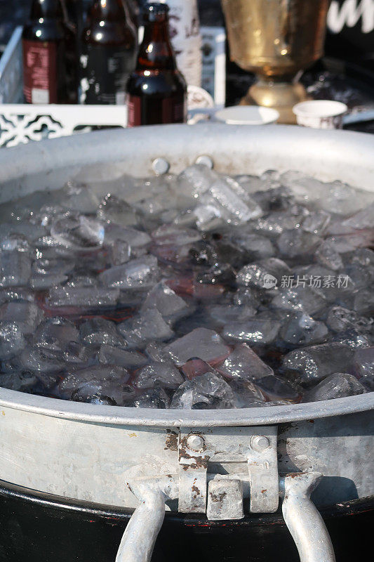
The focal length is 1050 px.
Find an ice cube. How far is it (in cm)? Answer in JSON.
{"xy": [83, 296], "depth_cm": 89.3}
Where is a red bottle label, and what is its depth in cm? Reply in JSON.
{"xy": [40, 72], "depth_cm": 126.7}
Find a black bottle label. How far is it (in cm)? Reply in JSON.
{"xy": [104, 74], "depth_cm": 128.1}
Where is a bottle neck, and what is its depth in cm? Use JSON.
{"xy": [156, 48], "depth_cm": 116.8}
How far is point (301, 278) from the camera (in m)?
0.925
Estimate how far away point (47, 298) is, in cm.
89.5
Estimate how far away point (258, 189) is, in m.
1.046
